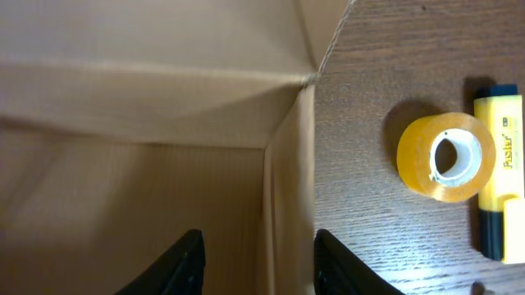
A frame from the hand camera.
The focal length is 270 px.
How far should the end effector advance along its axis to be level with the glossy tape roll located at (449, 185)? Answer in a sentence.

Counting only the direction the gripper points, the glossy tape roll is ahead of the jaw tips by 3 inches.

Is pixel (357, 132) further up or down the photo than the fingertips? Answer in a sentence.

Pixel (357, 132) is further up in the photo.

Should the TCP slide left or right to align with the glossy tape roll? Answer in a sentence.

Relative to my fingers, the glossy tape roll is on my right.

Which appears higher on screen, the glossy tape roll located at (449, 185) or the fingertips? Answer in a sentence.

The glossy tape roll located at (449, 185) is higher in the picture.

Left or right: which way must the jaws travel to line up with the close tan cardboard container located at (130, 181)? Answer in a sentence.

In this image, the close tan cardboard container sits on the gripper's left.

